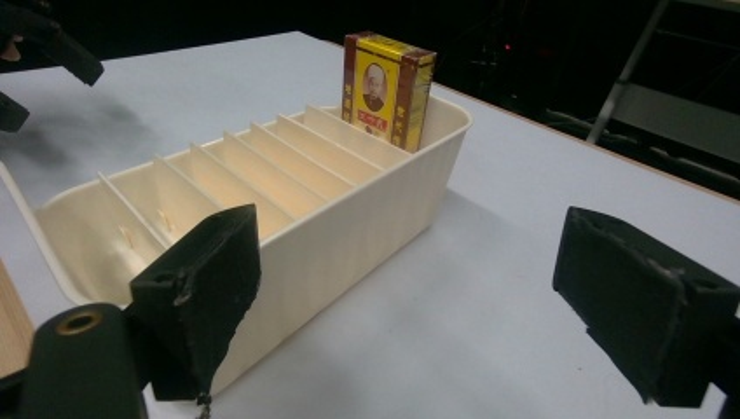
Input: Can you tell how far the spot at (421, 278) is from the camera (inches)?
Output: 10 inches
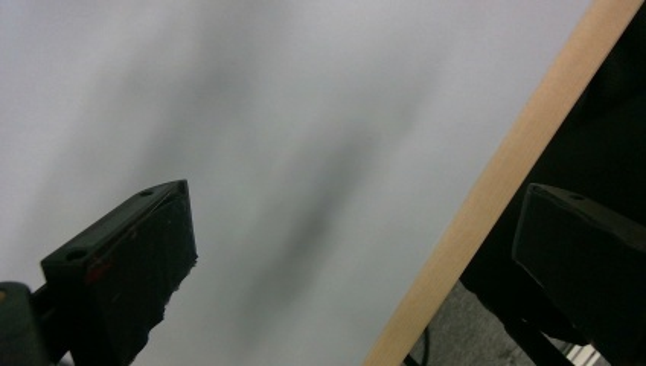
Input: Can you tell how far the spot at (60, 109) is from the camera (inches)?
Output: 7 inches
